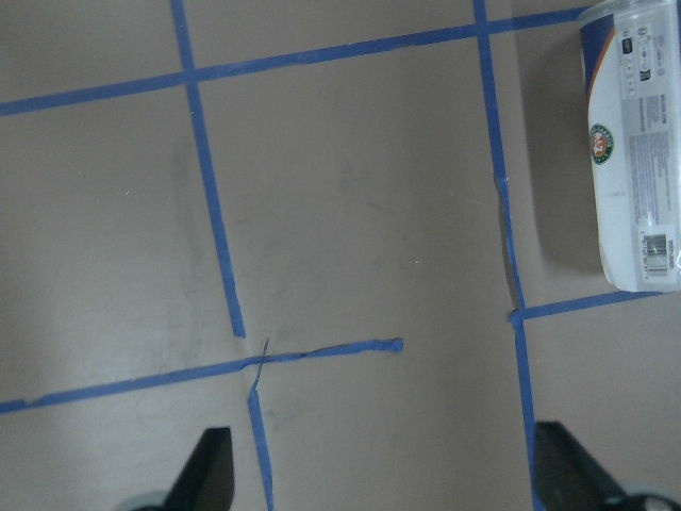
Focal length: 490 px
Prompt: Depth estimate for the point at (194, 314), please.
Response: Maybe 41.8 cm.

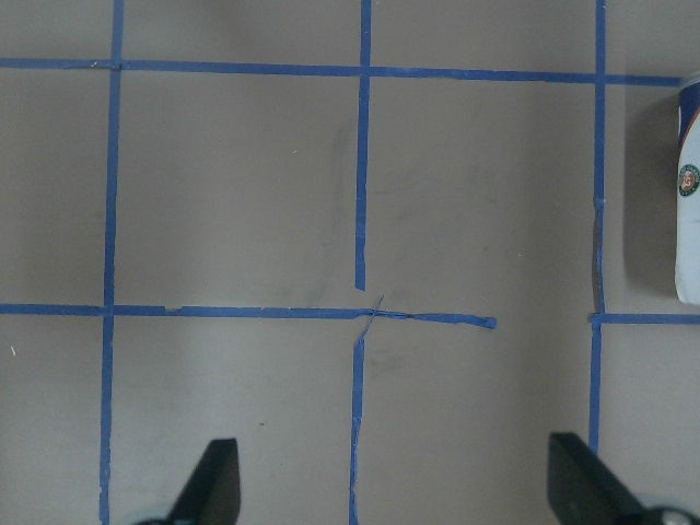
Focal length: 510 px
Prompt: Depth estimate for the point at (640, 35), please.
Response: Maybe 50.8 cm.

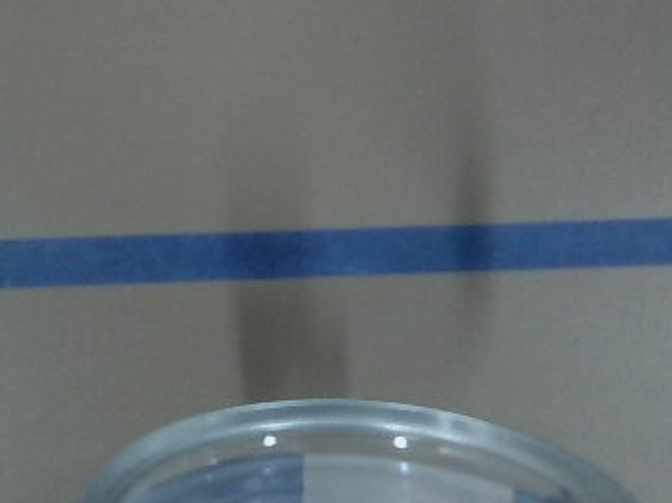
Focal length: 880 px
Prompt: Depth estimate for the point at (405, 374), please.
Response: Maybe 18.7 cm.

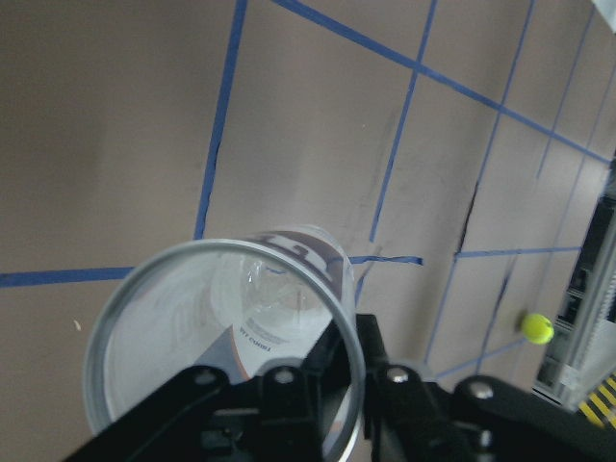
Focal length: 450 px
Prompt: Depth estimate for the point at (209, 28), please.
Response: Maybe 33.8 cm.

